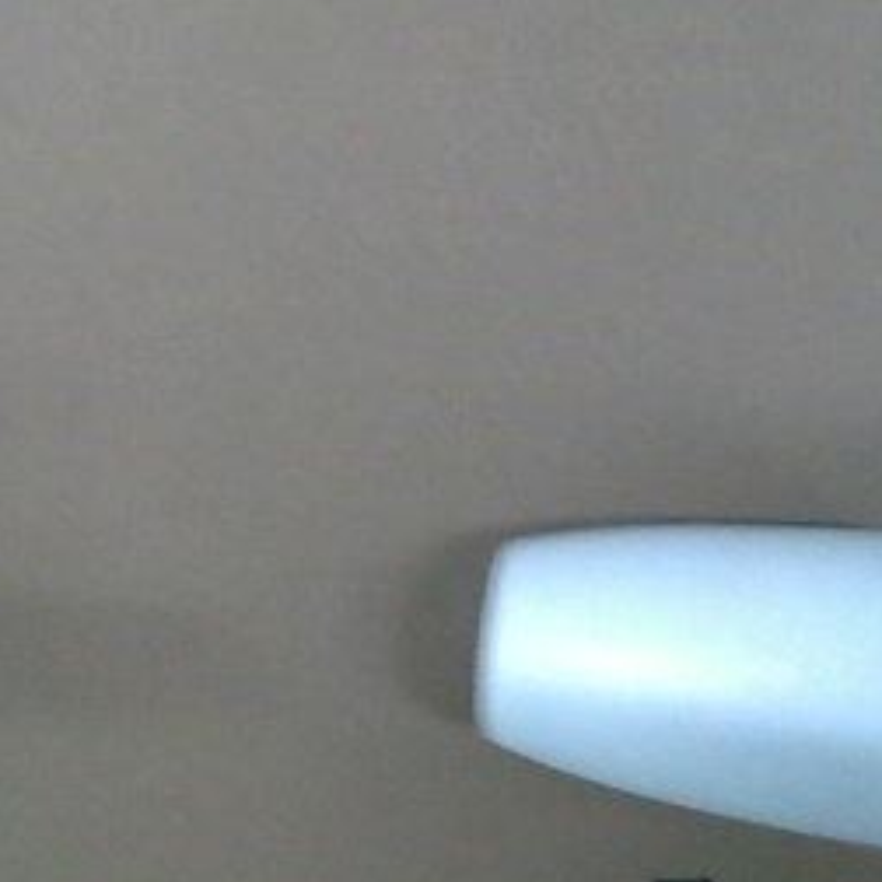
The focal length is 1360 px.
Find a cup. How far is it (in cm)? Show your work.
Location: (719, 680)
Edges: (704, 811), (730, 525)
Apparent size = sqrt((730 - 704)^2 + (811 - 525)^2) = 287 px
Actual size: about 7.3 cm
Depth = focal length * actual size / apparent size = 1360 * 7.3 / 287 = 34.6 cm
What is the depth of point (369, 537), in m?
0.382
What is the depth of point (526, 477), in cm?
37.0
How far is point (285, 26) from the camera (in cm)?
34.7
